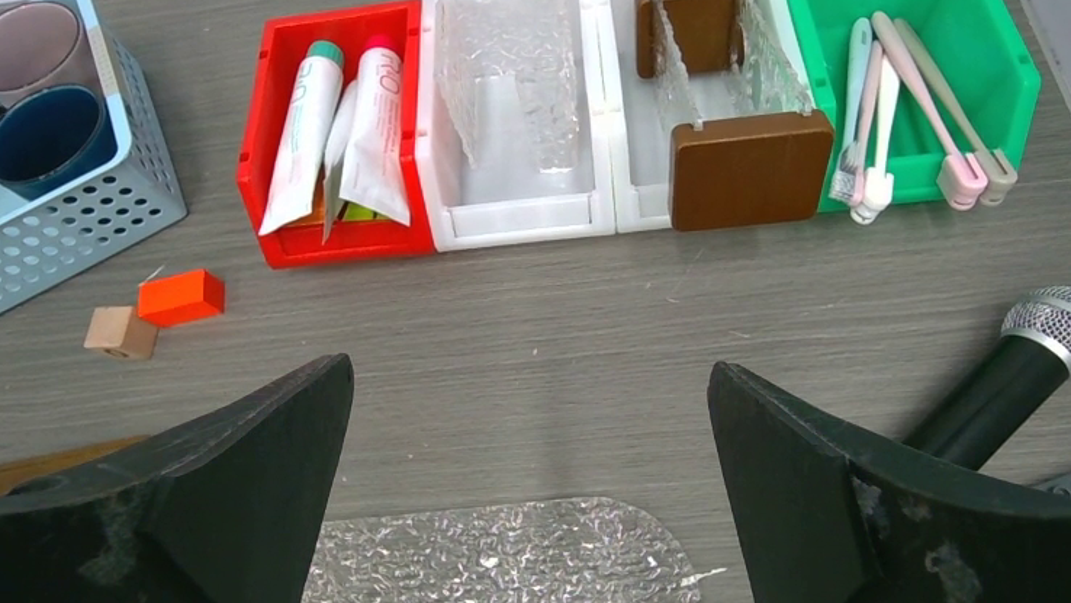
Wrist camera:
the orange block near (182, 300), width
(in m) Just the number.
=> 0.033
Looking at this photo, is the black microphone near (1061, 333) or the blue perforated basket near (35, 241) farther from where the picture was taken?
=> blue perforated basket
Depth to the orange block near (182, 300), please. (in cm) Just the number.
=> 43.9
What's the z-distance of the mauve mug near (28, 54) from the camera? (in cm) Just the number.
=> 48.1
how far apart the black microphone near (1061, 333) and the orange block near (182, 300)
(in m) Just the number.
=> 0.538
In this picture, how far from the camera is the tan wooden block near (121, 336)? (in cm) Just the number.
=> 43.0
